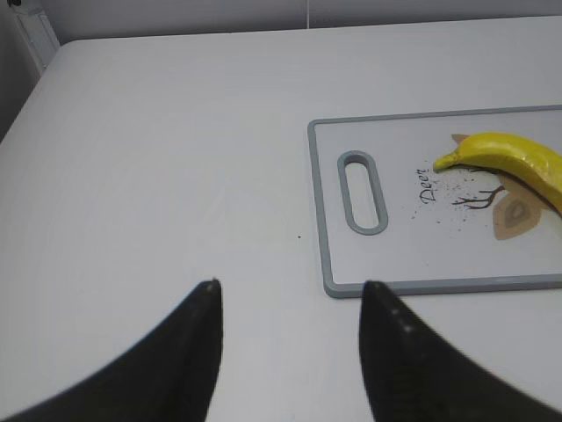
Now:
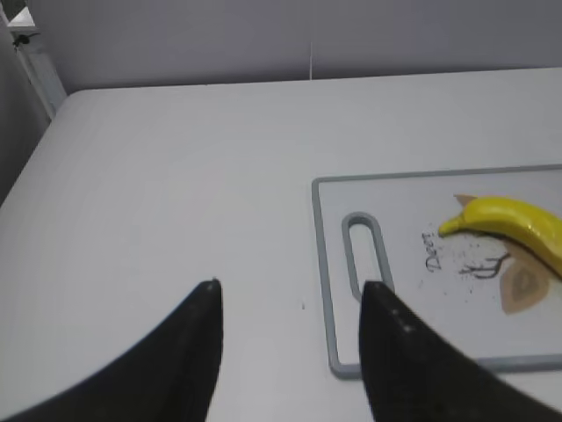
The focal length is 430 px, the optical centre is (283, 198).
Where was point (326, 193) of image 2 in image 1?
[322, 134]
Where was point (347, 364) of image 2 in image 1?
[342, 284]
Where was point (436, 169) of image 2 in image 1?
[433, 110]
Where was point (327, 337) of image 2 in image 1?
[322, 263]
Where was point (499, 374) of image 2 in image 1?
[489, 295]
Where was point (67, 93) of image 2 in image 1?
[60, 44]
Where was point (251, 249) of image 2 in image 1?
[248, 186]
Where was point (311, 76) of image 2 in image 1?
[308, 26]
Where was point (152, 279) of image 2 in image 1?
[150, 214]
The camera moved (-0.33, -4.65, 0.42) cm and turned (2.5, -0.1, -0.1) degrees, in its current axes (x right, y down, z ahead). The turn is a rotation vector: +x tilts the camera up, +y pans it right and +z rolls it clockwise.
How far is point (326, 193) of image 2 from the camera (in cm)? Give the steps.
Same point in image 1: (322, 134)
Lens distortion: small
Without the rotation = (322, 134) rotated by (-2.5, 0.1, 0.1) degrees = (323, 153)
Parallax in y = 153 - 193 = -40 px
Pixels from centre = 153 - 198 = -45 px
Depth = (focal length * move down - pixels from centre * move ahead) / parallax = (430 * (-4.65) - (-45) * 0.42) / (-40) = (-1999.5 - (-18.9)) / (-40) = -1980.6 / (-40) = 49.5 cm
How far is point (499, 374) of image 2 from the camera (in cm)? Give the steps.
Same point in image 1: (489, 295)
Lens distortion: small
Without the rotation = (489, 295) rotated by (-2.5, 0.1, 0.1) degrees = (492, 315)
Parallax in y = 315 - 374 = -59 px
Pixels from centre = 315 - 198 = 117 px
Depth = (focal length * move down - pixels from centre * move ahead) / parallax = (430 * (-4.65) - 117 * 0.42) / (-59) = (-1999.5 - 49.14) / (-59) = -2048.64 / (-59) = 34.7 cm
